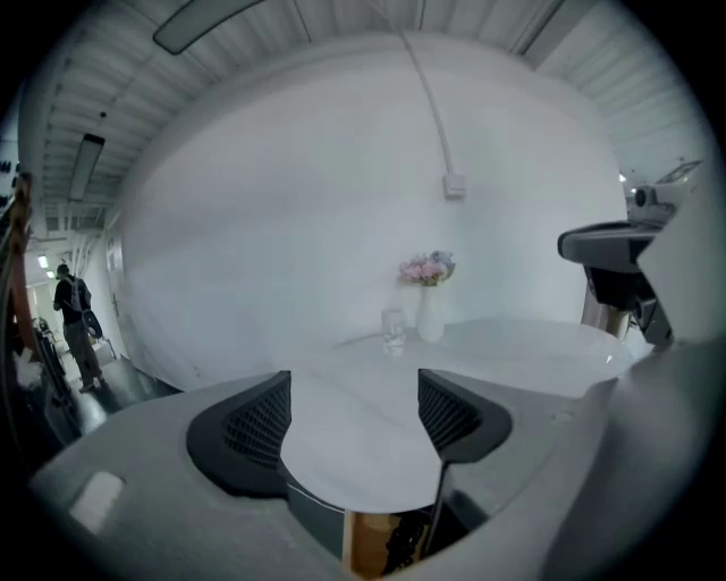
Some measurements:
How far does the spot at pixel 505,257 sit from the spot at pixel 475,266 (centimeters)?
16cm or so.
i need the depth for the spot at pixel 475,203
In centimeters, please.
The camera is 61cm from the spot at pixel 475,203.
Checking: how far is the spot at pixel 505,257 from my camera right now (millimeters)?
Its depth is about 626mm.
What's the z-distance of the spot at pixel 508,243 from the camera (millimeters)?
Around 614mm.
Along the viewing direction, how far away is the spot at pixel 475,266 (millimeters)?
Somewhere near 651mm.
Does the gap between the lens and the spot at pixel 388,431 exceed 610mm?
no
